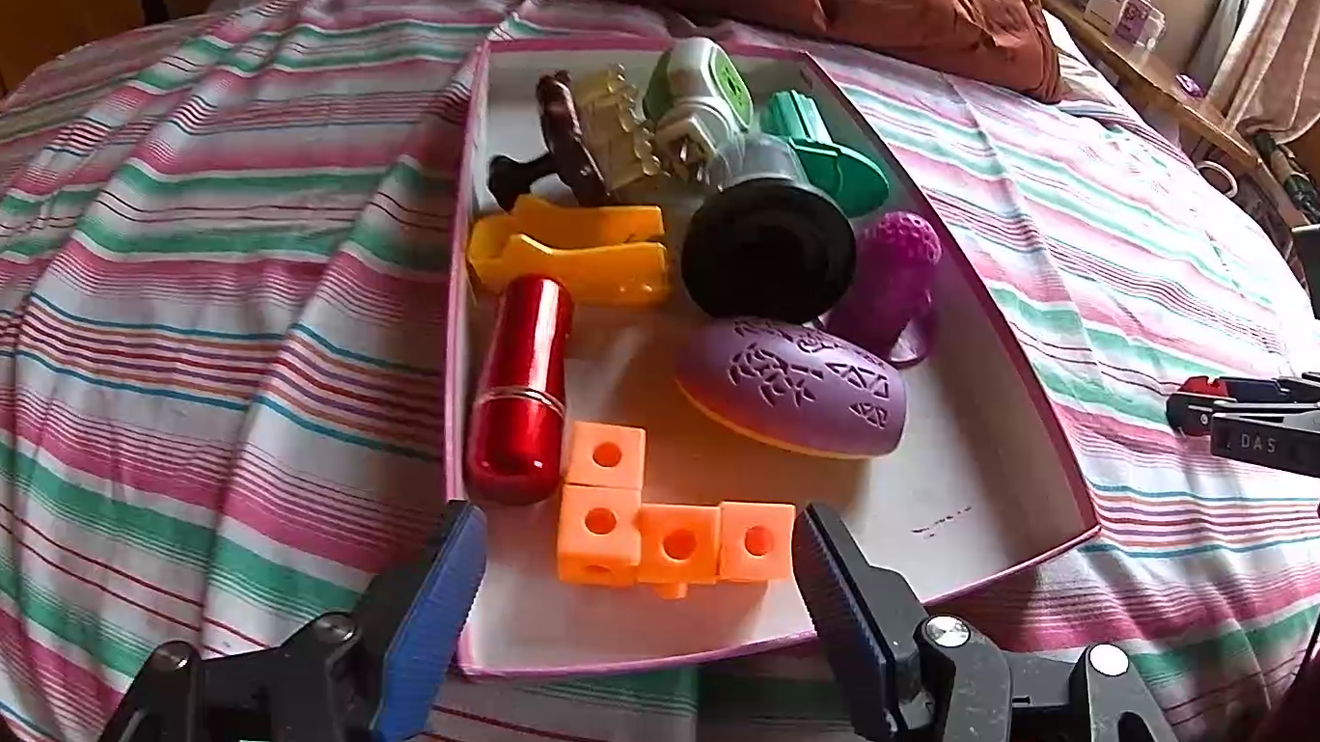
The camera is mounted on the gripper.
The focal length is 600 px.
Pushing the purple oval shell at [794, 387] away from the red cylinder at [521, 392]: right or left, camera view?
right
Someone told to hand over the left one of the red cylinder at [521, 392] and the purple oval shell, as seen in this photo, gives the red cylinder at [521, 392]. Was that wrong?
no
